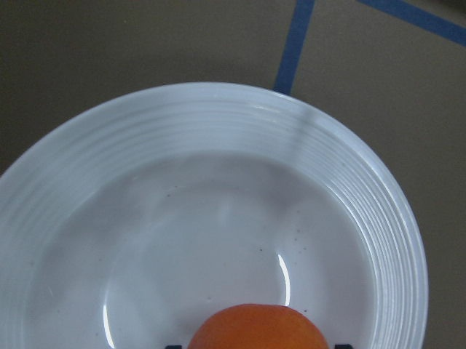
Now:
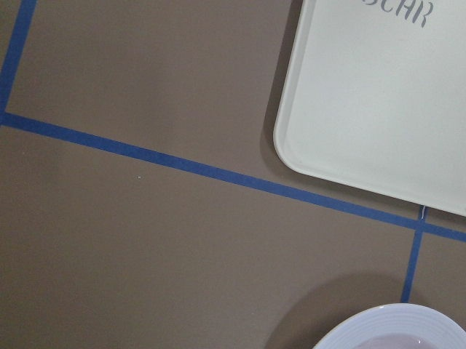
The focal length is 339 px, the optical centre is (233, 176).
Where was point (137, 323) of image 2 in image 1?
out of view
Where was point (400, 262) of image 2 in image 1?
[267, 35]
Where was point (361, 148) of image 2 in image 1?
out of view
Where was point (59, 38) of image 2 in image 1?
out of view
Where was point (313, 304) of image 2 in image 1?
[68, 89]
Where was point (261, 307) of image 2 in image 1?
out of view
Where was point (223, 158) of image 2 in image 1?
out of view
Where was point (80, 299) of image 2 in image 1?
out of view
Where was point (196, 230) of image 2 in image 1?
out of view
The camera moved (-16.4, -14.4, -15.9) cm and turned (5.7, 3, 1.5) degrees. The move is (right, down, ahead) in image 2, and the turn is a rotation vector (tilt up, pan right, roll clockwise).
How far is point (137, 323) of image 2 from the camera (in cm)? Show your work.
In image 1: out of view, so can't triangulate
Depth by eye ≈ 28.0 cm
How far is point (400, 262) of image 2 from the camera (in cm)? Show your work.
In image 1: (267, 35)
Lens distortion: small
Without the rotation = (267, 35) rotated by (-5.7, -3, -1.5) degrees = (245, 73)
Shift in y = 73 − 262 = -189 px
Pixels from centre = 73 − 176 = -103 px
Depth = (focal length × move down − pixels from centre × move ahead) ÷ shift = (339 × (-14.4) − (-103) × (-15.9)) ÷ (-189) = (-4881.6 − 1637.7) ÷ (-189) = -6519.3 ÷ (-189) = 34.5 cm
